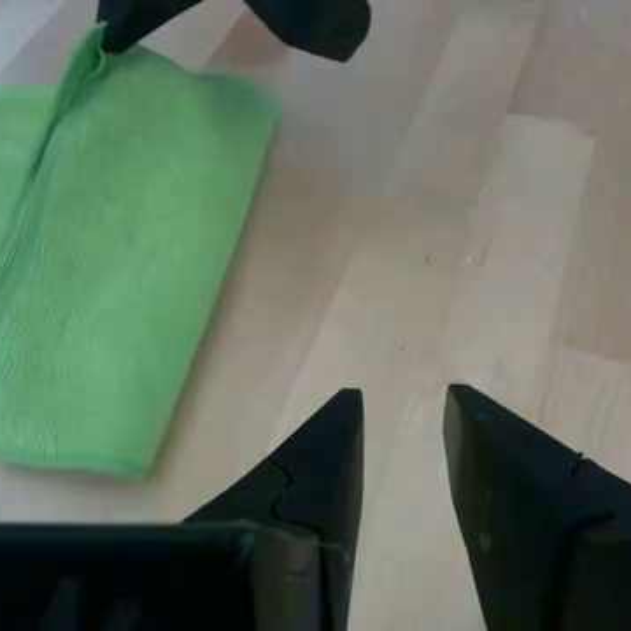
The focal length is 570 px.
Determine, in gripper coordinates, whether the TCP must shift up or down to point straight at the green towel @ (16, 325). down
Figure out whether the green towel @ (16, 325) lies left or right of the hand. left
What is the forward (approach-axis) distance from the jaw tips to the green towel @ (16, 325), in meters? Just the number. 0.140
